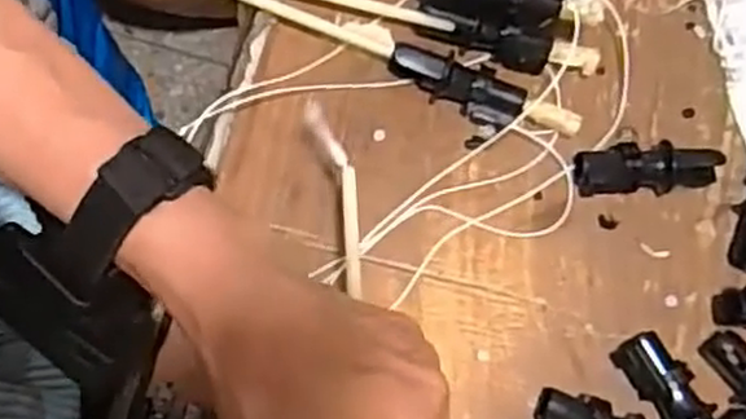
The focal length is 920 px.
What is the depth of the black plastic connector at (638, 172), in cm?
43.9
